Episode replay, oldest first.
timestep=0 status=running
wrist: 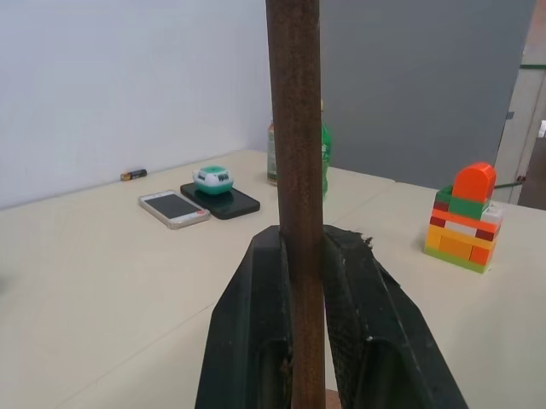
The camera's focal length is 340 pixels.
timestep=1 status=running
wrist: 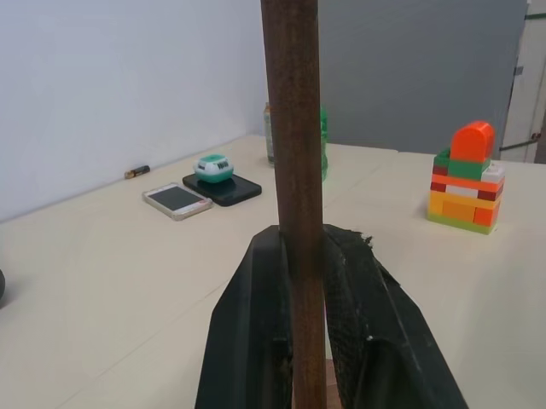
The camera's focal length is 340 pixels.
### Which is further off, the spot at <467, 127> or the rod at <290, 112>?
The spot at <467, 127>

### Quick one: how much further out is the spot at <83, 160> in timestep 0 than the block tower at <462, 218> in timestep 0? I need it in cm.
Around 20.9 centimetres

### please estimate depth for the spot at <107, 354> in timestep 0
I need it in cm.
Around 24.3 centimetres

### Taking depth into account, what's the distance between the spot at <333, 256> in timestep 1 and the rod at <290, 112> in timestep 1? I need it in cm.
Around 3.6 centimetres

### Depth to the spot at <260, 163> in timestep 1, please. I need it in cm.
Around 64.3 centimetres

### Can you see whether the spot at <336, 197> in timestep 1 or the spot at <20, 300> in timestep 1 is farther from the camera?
The spot at <336, 197> in timestep 1

